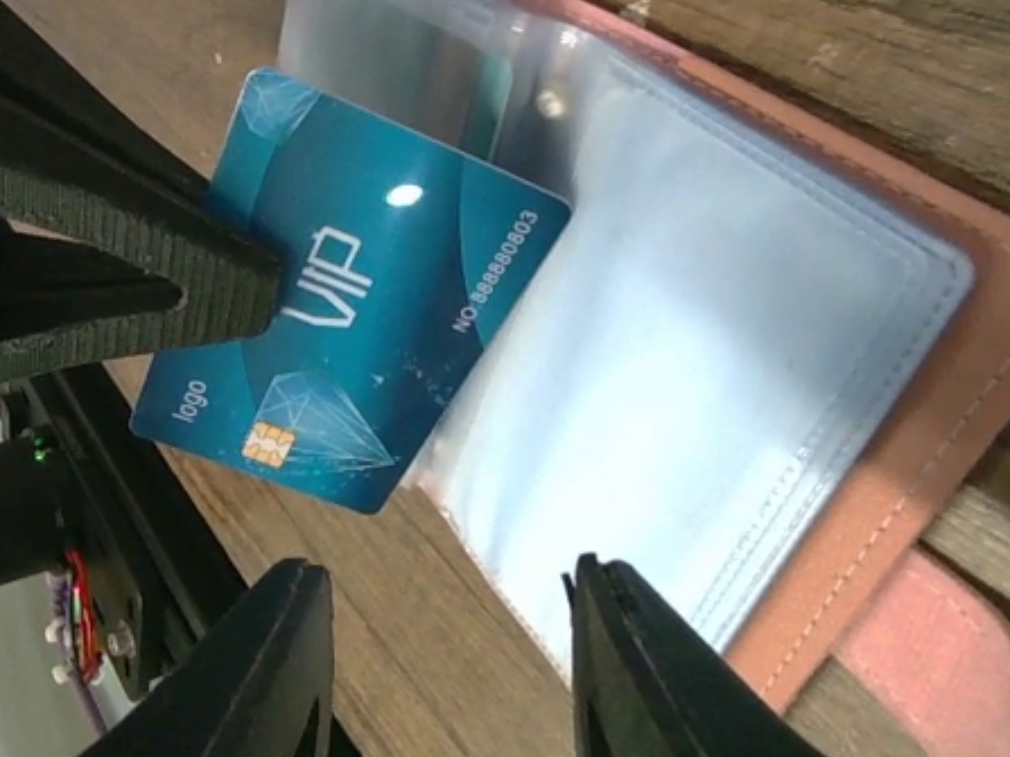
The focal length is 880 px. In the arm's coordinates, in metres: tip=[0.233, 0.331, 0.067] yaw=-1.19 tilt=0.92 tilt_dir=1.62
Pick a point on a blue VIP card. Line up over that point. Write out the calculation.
Blue VIP card: at (410, 242)
Going straight down, the gripper lands at: (707, 505)
Offset right in the picture ≈ -0.045 m
Offset up in the picture ≈ 0.034 m
Picture right, in the arm's axes = (cos(yaw), sin(yaw)) = (cos(-1.19), sin(-1.19)) = (0.372, -0.928)
Picture up, in the arm's axes = (-sin(yaw), cos(yaw)) = (0.928, 0.372)
Move = offset right × picture right + offset up × picture up = -0.045 × (0.372, -0.928) + 0.034 × (0.928, 0.372) = (0.015, 0.054) m
Target = tip + move = (0.233, 0.331) + (0.015, 0.054) = (0.248, 0.385) m
Length of the move = √(0.015² + 0.054²) = 0.056 m
Lined up before the move (within 0.02 m)? 0.056 ≥ 0.02, so no
